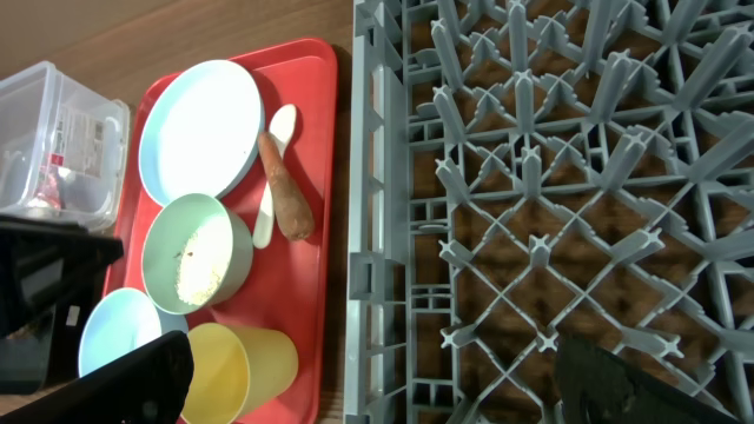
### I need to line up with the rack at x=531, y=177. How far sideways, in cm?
right 10.6 centimetres

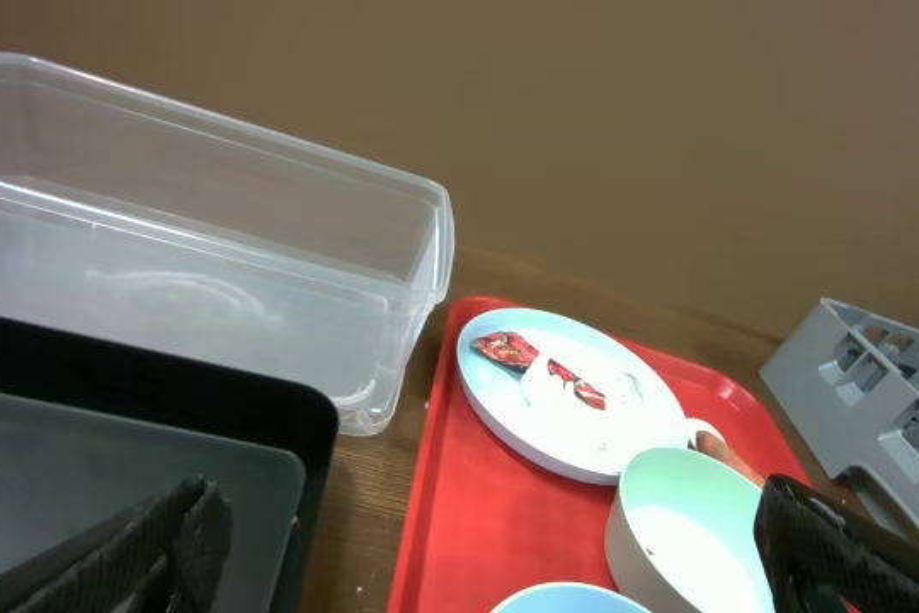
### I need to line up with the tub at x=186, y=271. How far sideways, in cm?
left 15.1 centimetres

